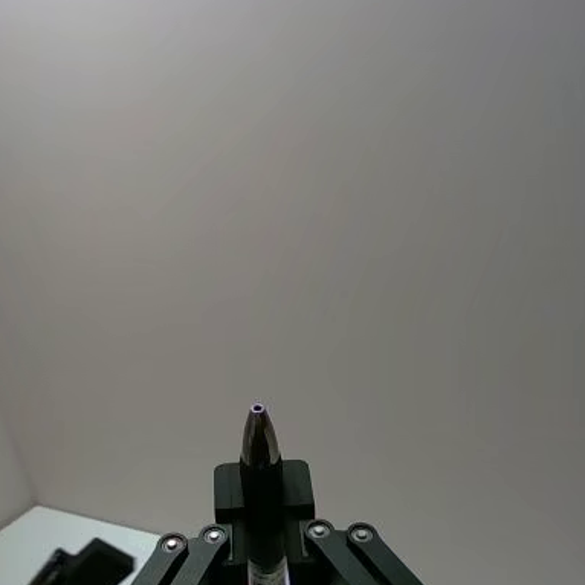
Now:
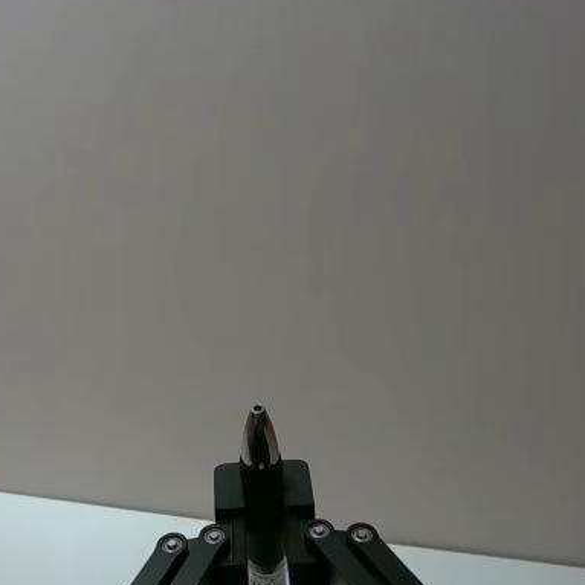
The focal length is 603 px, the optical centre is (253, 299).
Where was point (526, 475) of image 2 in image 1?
out of view
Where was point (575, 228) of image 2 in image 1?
out of view
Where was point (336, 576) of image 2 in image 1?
on the gripper
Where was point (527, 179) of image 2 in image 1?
out of view
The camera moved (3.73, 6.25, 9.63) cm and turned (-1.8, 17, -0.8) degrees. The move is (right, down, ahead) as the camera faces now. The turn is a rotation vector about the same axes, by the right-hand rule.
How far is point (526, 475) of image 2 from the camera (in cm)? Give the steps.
In image 1: out of view, so can't triangulate
Depth by eye: about 45.0 cm
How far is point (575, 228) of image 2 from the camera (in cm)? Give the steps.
In image 1: out of view, so can't triangulate
Depth by eye: about 38.9 cm
